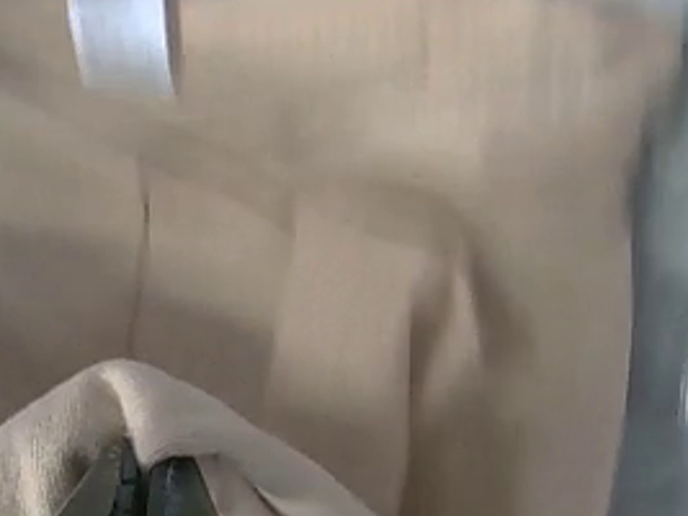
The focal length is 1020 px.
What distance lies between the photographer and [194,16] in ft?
0.882

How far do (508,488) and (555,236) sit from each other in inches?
2.32

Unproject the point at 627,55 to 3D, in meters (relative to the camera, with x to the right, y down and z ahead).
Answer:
(0.056, -0.040, 0.217)

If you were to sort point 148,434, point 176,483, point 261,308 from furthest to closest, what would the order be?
1. point 261,308
2. point 148,434
3. point 176,483

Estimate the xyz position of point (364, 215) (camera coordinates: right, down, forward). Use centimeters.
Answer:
(0.4, -1.0, 24.9)

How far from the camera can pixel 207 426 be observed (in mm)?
150

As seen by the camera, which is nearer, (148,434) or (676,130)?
(148,434)

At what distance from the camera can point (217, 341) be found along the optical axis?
275 mm

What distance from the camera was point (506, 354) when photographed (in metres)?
0.236

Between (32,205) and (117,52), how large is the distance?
0.057 meters

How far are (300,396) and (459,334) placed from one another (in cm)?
4.3

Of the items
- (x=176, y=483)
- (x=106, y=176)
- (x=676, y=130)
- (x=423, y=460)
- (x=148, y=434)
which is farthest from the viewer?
(x=106, y=176)

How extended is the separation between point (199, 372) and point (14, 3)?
0.127 metres

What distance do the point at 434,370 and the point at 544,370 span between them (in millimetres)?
25

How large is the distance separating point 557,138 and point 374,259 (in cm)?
5.0

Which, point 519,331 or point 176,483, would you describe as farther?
point 519,331

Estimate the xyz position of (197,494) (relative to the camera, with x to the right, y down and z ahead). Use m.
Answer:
(-0.017, 0.027, 0.115)

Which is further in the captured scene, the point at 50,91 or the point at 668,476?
the point at 50,91

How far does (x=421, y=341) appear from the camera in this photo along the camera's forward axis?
24.1 cm

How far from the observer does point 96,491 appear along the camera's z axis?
0.374ft

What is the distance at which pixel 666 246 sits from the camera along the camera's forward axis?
0.736ft

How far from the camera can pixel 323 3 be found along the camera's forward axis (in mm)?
249

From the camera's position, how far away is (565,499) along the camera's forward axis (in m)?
0.236
